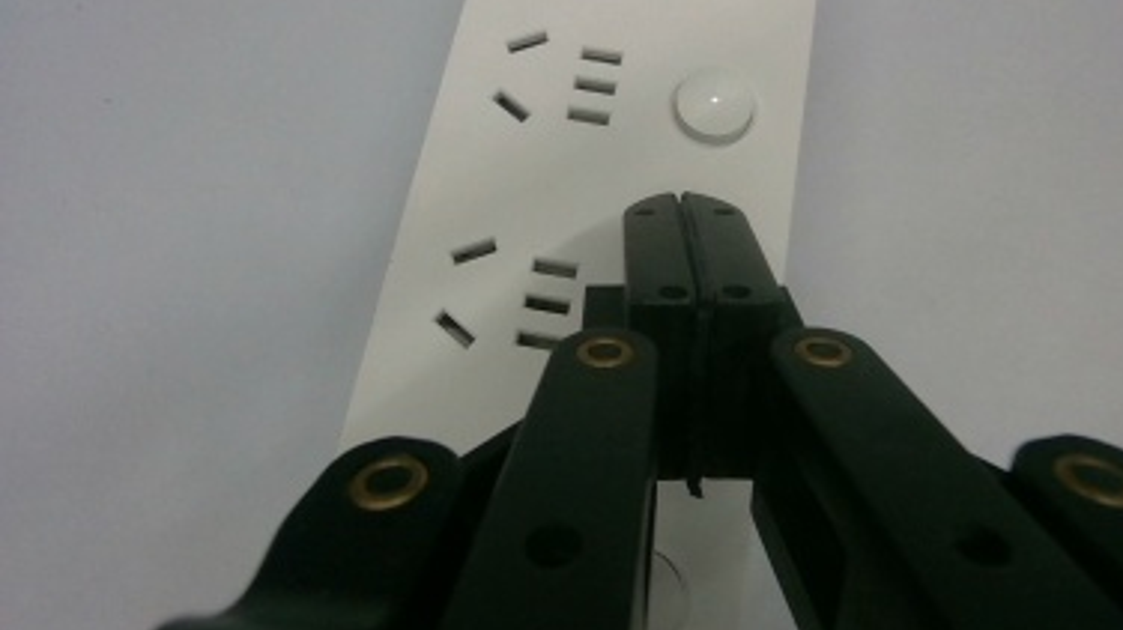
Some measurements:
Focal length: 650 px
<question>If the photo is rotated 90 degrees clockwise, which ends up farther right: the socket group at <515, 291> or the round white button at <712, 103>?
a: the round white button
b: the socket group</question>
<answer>a: the round white button</answer>
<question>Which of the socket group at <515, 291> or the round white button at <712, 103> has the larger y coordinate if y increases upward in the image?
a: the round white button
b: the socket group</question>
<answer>a: the round white button</answer>
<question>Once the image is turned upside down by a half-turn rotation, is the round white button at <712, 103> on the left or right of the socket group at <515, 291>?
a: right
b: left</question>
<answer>b: left</answer>
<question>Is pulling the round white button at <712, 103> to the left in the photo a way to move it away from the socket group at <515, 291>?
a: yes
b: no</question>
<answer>b: no</answer>
